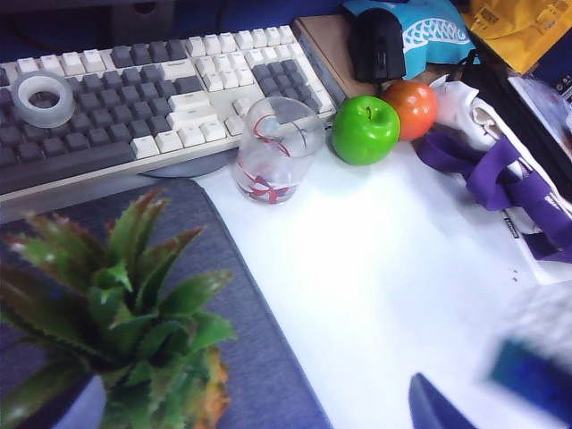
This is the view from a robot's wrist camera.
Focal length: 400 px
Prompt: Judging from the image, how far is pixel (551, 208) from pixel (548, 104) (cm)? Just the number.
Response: 22

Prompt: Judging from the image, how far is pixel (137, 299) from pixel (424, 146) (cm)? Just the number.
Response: 47

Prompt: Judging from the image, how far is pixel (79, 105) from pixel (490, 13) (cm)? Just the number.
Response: 62

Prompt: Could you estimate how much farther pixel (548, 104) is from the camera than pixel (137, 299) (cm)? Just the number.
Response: 47

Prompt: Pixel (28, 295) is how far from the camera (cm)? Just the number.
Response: 14

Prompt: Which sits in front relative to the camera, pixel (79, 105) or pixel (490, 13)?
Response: pixel (79, 105)

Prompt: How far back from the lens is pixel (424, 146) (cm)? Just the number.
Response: 54

